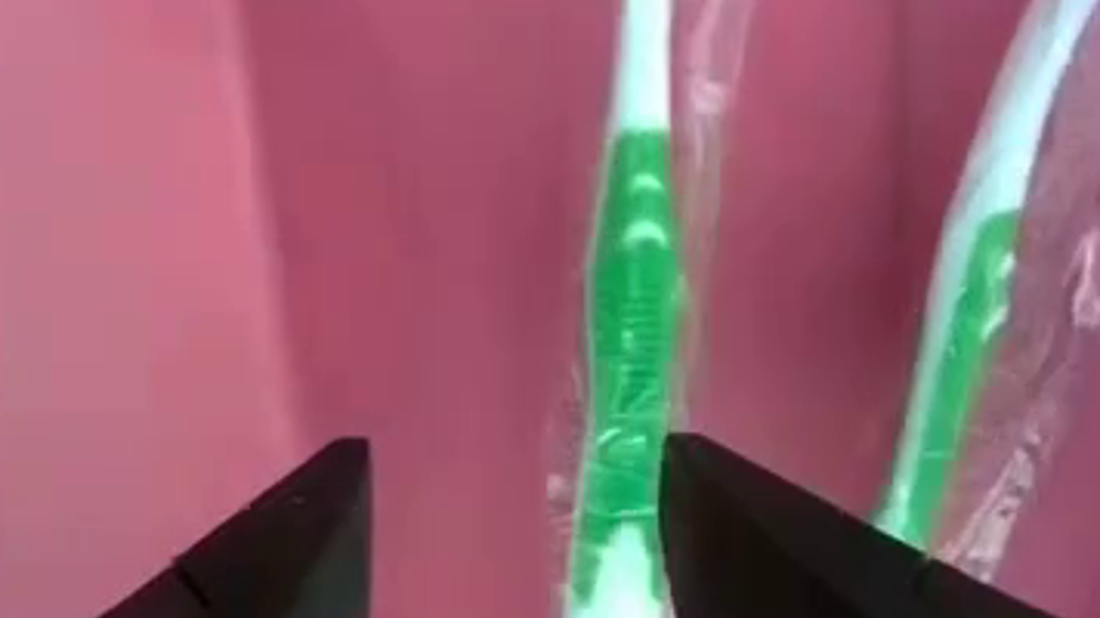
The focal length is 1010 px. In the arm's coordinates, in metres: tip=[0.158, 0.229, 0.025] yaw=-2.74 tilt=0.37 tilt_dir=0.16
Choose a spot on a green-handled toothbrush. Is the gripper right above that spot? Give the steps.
Green-handled toothbrush: at (616, 604)
Going straight down, the gripper lands at: (586, 413)
Gap right in the image ~ 0.006 m
Gap up in the image ~ -0.027 m
Image right, in the arm's axes = (cos(yaw), sin(yaw)) = (cos(-2.74), sin(-2.74)) = (-0.920, -0.391)
Image up, in the arm's axes = (-sin(yaw), cos(yaw)) = (0.391, -0.920)
Move = gap right * image right + gap up * image up = 0.006 * (-0.920, -0.391) + (-0.027) * (0.391, -0.920) = (-0.016, 0.022) m
New position = tip + move = (0.158, 0.229) + (-0.016, 0.022) = (0.142, 0.251) m
Distance to move = sqrt((-0.016)**2 + 0.022**2) = 0.027 m
Lined up (within 0.02 m)? 0.027 >= 0.02, so no
